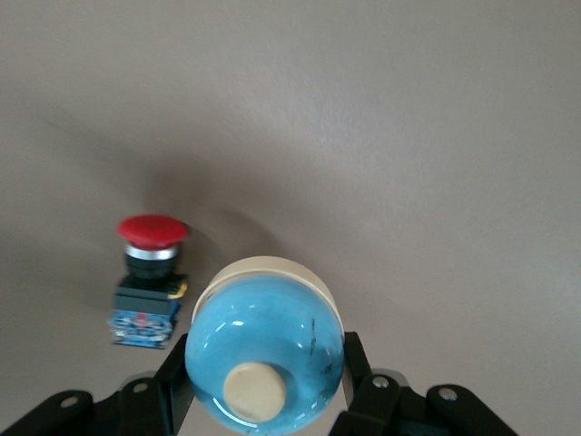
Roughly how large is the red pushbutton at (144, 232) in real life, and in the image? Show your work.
True size ≈ 3.8 cm
Opposite edges: (118, 232), (186, 232)
Size in pixels = 186 − 118 = 68 px
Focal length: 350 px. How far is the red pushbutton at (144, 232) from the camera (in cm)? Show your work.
Depth = focal length × true size ÷ size in pixels = 350 × 3.8 ÷ 68 = 19.6 cm
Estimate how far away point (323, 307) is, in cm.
12.2
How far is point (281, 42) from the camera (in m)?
0.208
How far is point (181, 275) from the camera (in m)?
0.229
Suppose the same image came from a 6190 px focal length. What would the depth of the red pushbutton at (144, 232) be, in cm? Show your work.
Depth = focal length × true size ÷ size in pixels = 6190 × 3.8 ÷ 68 = 345.9 cm
